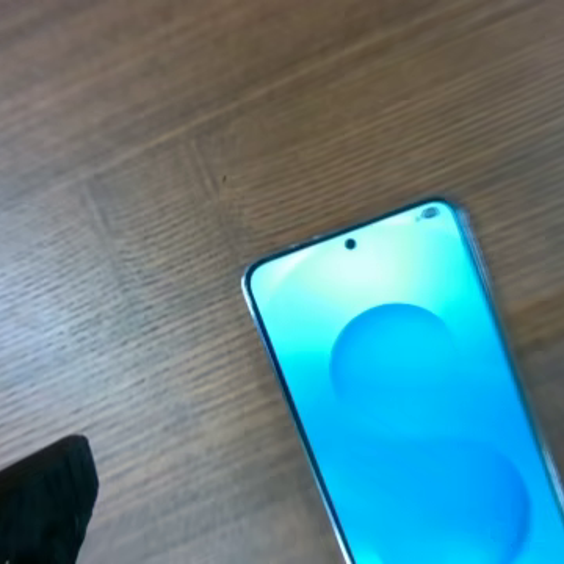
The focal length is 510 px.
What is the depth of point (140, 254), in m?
0.16
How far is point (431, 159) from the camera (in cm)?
16.1
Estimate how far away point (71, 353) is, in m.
0.16
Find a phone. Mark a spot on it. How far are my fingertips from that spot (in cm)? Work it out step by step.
Where the fingertips would meet: at (340, 462), depth ≈ 9.5 cm
Phone: at (370, 298), depth ≈ 15.4 cm
Forward = object depth − fingertip depth = 15.4 − 9.5 = 5.9 cm
Right of the fingertips ≈ 0.8 cm
Down from the fingertips ≈ -2.9 cm
Total distance = √(forward² + right² + down²) = √(5.9² + 0.8² + (-2.9)²) = 6.6 cm
